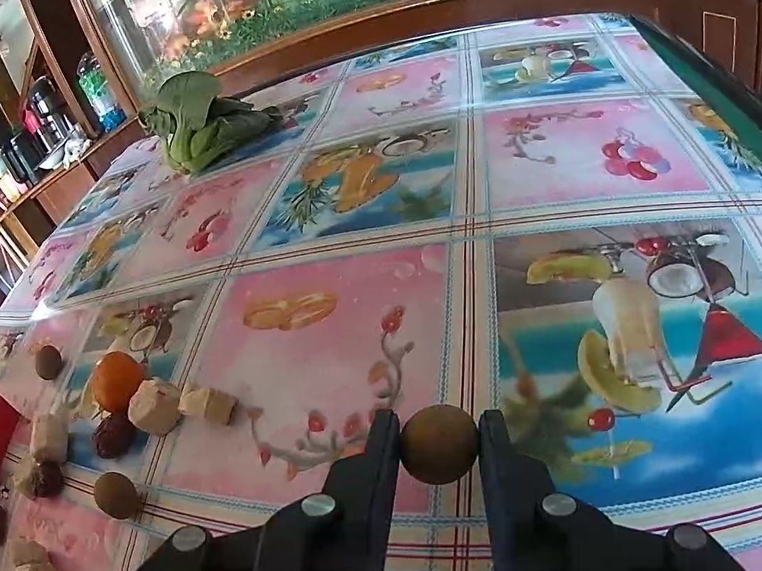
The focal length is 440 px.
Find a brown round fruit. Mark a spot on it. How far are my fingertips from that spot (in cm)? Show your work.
Where the fingertips would meet: at (441, 430), depth ≈ 12.9 cm
Brown round fruit: at (441, 436), depth ≈ 10.9 cm
Ahead = object depth - fingertip depth = 10.9 - 12.9 = -2.0 cm
Right of the fingertips ≈ 0.0 cm
Down from the fingertips ≈ -0.4 cm
Total distance = √(ahead² + right² + down²) = √((-2.0)² + 0.0² + (-0.4)²) = 2.0 cm
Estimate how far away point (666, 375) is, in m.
0.14
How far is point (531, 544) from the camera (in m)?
0.07
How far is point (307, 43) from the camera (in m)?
1.00
